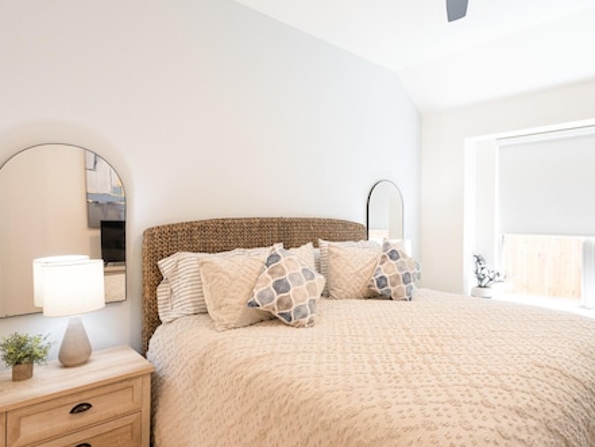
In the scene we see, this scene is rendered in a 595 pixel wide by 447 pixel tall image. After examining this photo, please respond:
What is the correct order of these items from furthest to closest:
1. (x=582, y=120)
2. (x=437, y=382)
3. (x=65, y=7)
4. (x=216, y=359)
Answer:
(x=582, y=120) → (x=65, y=7) → (x=216, y=359) → (x=437, y=382)

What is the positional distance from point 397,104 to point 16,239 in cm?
342

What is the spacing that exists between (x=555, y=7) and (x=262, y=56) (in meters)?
2.16

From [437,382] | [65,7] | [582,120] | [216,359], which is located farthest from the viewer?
[582,120]

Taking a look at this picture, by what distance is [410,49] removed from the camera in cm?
342

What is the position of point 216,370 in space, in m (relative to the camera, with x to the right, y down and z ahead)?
(-0.33, 0.62, 1.71)

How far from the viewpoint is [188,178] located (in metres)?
2.61

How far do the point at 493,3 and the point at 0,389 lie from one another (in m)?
3.54

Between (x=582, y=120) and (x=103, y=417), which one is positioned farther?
(x=582, y=120)

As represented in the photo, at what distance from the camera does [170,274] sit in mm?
2343

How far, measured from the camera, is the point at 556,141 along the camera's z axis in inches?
139

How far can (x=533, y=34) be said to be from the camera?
2936 mm

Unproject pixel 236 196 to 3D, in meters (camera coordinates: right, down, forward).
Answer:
(-0.42, -0.20, 2.85)

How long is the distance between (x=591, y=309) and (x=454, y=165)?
1.92 m

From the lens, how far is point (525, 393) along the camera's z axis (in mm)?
1172

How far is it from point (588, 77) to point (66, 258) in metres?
4.02

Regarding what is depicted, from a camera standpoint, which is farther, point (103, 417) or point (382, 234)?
point (382, 234)

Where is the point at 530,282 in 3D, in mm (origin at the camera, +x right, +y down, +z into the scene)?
(2478, 629, 3901)

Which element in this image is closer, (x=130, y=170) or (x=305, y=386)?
(x=305, y=386)

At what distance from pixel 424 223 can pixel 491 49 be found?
6.26 feet

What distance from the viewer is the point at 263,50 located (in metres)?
2.95

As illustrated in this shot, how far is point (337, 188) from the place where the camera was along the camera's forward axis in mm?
3490

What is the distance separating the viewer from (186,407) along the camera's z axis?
72.4 inches
